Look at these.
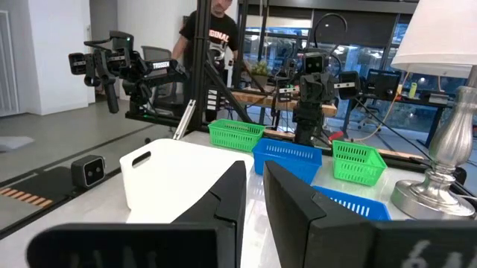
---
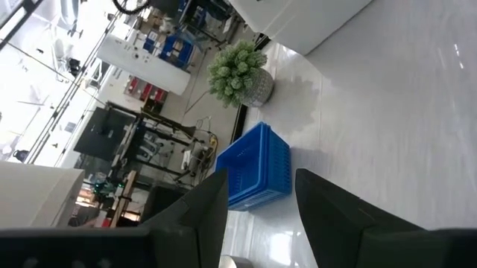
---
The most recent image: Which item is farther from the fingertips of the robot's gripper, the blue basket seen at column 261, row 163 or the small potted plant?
the small potted plant
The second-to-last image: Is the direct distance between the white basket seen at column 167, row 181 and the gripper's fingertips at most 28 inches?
yes
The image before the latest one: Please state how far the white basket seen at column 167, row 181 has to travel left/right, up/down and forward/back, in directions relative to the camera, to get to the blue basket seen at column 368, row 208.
13.6 inches right / 1.0 inches down / 3.6 inches back
